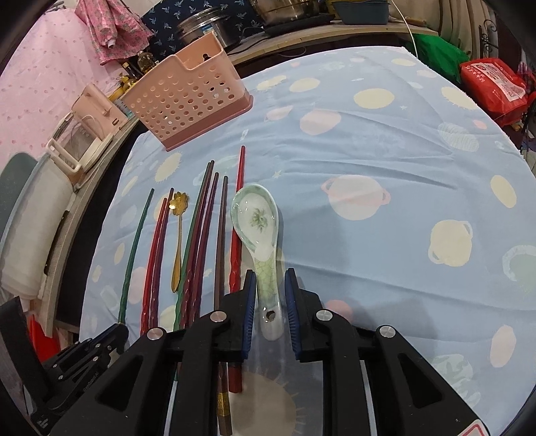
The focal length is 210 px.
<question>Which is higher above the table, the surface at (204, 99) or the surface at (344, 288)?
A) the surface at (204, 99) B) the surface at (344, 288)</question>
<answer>A</answer>
